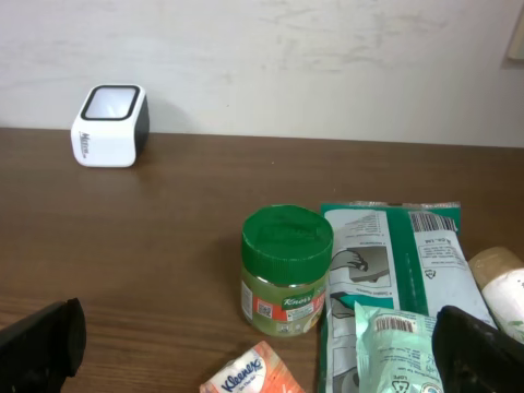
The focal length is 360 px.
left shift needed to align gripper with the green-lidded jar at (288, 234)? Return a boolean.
false
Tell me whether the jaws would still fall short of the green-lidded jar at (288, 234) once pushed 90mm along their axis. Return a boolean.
true
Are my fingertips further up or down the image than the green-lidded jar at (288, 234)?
down
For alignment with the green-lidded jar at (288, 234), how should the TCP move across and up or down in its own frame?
right 26mm; down 58mm
